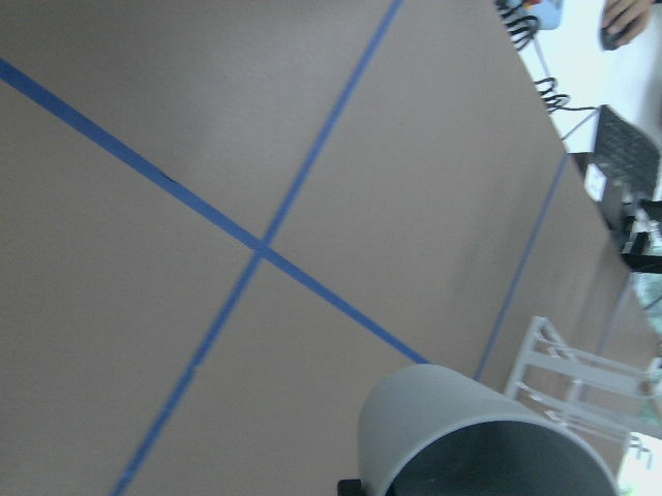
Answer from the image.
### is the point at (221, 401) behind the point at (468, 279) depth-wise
no

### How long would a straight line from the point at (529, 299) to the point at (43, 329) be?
20.0 inches

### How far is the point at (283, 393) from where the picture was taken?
15.5 inches

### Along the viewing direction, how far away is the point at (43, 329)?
11.4 inches

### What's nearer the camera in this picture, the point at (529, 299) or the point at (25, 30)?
the point at (25, 30)

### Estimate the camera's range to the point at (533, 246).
22.7 inches

